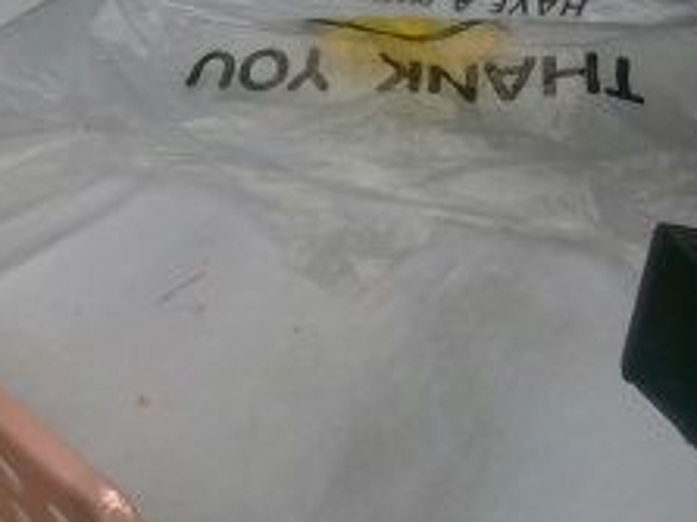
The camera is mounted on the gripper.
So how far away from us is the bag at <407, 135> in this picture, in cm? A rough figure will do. 34 cm
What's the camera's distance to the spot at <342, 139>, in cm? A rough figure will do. 33 cm
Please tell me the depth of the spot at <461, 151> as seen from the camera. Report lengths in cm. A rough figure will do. 33 cm
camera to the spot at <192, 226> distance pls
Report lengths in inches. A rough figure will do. 11 in
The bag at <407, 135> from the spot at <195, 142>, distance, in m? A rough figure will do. 0.10 m
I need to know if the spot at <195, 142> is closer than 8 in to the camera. nope
